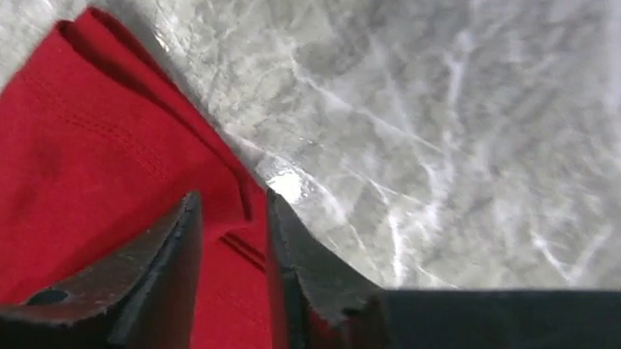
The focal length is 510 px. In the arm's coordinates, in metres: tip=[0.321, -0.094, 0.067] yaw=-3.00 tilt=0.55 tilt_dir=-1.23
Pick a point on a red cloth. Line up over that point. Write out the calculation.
Red cloth: pixel (90, 143)
Where the gripper would land: (256, 141)
Gap right in the picture ~ -0.067 m
Gap up in the picture ~ -0.002 m
Picture right, in the arm's axes = (cos(yaw), sin(yaw)) = (cos(-3.00), sin(-3.00)) = (-0.990, -0.141)
Picture up, in the arm's axes = (-sin(yaw), cos(yaw)) = (0.141, -0.990)
Move = gap right * picture right + gap up * picture up = -0.067 * (-0.990, -0.141) + (-0.002) * (0.141, -0.990) = (0.066, 0.011) m
New position = tip + move = (0.321, -0.094) + (0.066, 0.011) = (0.387, -0.083) m
Distance to move = sqrt(0.066**2 + 0.011**2) = 0.067 m
Already lined up (within 0.02 m)? 0.067 >= 0.02, so no
